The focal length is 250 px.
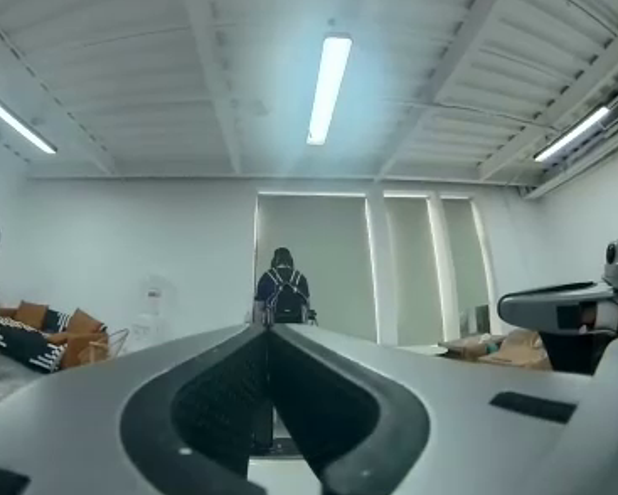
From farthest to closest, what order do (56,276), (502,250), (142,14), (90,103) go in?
(502,250) → (56,276) → (90,103) → (142,14)

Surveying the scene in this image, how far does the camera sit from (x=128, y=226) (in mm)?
2959

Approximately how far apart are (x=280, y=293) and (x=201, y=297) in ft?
4.428

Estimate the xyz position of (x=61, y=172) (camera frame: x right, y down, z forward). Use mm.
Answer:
(-3801, -1001, 2721)

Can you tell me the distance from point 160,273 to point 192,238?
62.0 centimetres

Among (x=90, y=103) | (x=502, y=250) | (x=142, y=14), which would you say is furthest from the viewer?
(x=502, y=250)

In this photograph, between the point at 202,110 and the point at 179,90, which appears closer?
the point at 179,90

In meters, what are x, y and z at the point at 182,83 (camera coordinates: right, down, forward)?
(-1.093, -1.421, 1.749)

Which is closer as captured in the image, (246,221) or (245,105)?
(245,105)

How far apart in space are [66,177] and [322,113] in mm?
3990

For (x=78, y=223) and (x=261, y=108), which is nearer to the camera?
(x=261, y=108)

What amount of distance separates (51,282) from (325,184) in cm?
427.9

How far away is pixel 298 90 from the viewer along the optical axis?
6.580ft

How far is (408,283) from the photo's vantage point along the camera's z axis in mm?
3446

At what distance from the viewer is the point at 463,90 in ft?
6.669

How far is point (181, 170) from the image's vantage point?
119.43 inches

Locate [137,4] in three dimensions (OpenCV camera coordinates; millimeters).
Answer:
(-1105, -1574, 956)

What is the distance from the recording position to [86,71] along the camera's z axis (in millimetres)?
1359

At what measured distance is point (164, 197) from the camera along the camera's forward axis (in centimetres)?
313.1

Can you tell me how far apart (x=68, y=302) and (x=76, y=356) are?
3.364 ft

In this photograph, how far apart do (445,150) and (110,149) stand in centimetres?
455.1

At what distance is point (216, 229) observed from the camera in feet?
10.493

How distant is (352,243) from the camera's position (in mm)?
3549
